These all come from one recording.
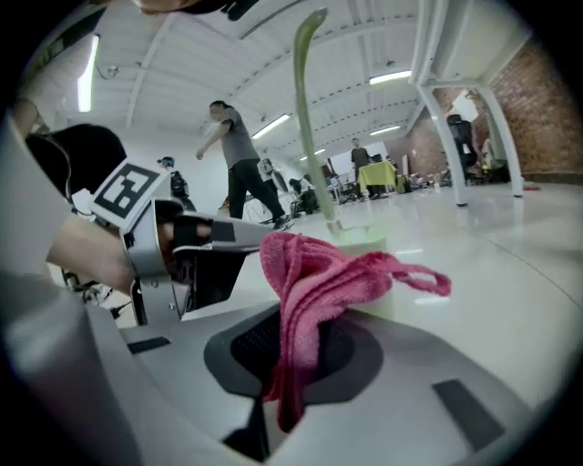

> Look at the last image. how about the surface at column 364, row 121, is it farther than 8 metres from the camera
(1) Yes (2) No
2
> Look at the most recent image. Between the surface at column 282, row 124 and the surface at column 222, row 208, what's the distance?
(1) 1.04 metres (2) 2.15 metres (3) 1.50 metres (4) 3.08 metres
4
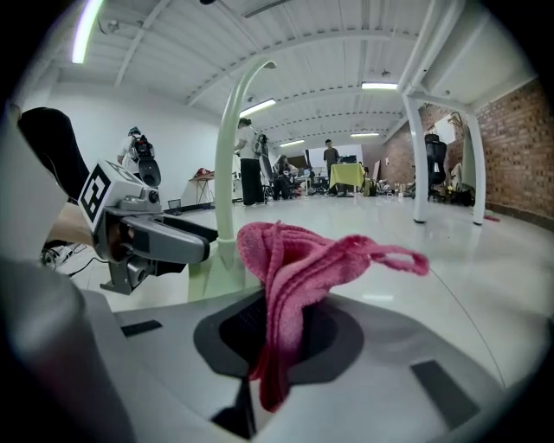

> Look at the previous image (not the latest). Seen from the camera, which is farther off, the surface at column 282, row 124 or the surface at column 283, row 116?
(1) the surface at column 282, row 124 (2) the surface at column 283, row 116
1
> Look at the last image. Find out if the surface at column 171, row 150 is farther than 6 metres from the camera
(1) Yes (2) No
2
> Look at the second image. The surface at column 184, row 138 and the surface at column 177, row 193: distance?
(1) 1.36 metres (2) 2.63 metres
1
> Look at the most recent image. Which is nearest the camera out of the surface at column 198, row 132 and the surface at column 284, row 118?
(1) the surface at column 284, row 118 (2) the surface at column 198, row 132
2
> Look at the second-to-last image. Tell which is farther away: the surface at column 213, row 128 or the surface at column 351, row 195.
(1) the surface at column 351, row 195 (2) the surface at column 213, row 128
1
